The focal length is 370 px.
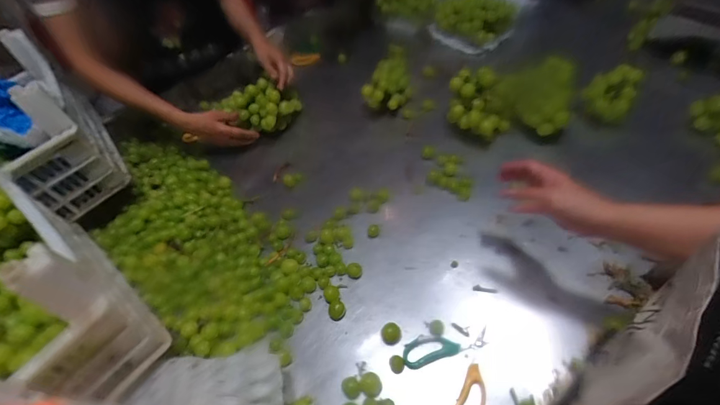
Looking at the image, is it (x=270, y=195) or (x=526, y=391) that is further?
(x=270, y=195)

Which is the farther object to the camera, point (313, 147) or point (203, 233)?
point (313, 147)

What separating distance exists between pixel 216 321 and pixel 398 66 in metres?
0.62

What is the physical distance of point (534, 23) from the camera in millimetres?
885

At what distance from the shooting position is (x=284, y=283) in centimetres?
63.9

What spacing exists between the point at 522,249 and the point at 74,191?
80.1 centimetres

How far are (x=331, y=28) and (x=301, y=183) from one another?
1.467 feet

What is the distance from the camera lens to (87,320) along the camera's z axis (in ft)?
1.45

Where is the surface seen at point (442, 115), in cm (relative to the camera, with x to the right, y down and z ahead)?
(18.2, -19.3, 82.5)

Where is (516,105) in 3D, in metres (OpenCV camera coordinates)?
(0.292, -0.181, 0.696)

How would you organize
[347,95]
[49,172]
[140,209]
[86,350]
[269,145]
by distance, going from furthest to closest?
[347,95] > [269,145] > [140,209] > [49,172] > [86,350]

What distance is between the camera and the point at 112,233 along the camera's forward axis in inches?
30.69

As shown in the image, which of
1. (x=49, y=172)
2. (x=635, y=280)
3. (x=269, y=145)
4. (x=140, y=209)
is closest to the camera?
(x=635, y=280)

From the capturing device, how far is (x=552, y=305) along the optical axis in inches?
21.75

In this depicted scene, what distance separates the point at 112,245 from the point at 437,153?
69.6cm

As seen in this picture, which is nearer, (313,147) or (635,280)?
(635,280)

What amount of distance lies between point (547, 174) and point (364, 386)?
15.20 inches

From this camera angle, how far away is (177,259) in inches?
27.98

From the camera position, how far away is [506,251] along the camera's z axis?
61.6cm

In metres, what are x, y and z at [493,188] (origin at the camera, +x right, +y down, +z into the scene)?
(0.244, -0.025, 0.681)

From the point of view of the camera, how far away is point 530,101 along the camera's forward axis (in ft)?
2.28

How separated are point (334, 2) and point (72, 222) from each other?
742 millimetres

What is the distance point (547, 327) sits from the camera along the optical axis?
1.763ft
